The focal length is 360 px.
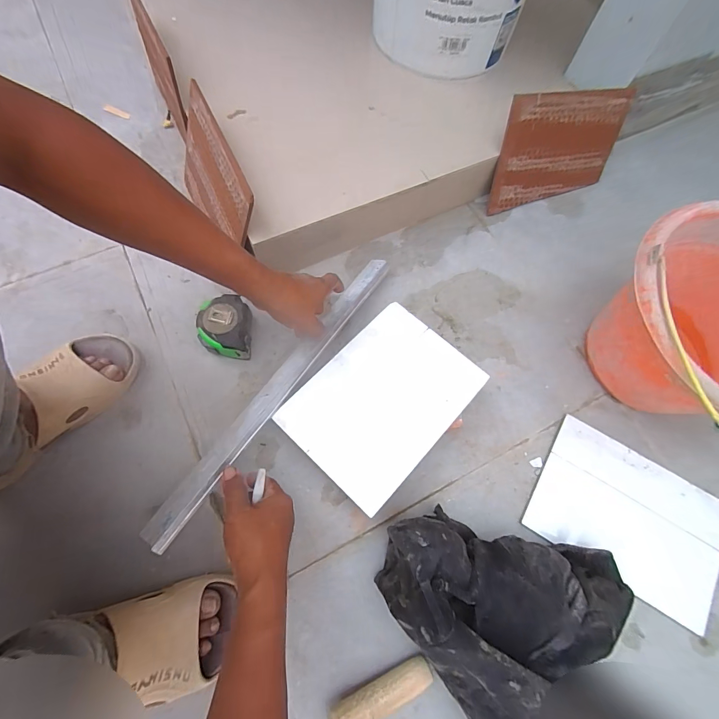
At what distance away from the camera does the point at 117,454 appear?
1.683 ft

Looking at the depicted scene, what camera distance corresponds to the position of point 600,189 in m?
0.706

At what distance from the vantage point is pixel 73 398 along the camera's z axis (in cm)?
47.4

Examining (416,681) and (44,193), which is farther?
(416,681)

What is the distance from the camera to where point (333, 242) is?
599mm

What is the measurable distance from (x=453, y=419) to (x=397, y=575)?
7.95 inches

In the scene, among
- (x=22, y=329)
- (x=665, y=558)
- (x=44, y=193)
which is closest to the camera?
(x=44, y=193)

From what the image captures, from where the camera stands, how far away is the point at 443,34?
0.616m

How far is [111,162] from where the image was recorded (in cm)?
28.8

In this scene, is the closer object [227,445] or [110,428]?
[227,445]

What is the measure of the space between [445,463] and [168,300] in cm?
50.3

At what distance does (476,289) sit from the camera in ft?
2.060

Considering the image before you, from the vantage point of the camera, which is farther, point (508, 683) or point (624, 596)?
point (624, 596)

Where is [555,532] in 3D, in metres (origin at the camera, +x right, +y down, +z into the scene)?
(0.267, 0.236, 0.499)

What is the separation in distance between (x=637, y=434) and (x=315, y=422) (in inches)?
18.82

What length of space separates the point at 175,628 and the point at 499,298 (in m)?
0.632

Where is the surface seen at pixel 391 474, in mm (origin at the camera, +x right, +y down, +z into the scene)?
(41, 145, 459)

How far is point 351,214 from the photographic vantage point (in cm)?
56.9

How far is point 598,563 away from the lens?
44.4 cm

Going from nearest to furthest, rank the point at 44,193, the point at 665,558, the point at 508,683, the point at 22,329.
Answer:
the point at 44,193 < the point at 508,683 < the point at 665,558 < the point at 22,329

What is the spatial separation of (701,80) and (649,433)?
704 millimetres

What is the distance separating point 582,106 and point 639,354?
437 mm

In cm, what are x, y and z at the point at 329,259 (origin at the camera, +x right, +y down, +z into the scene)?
(-5.2, -17.4, 63.1)
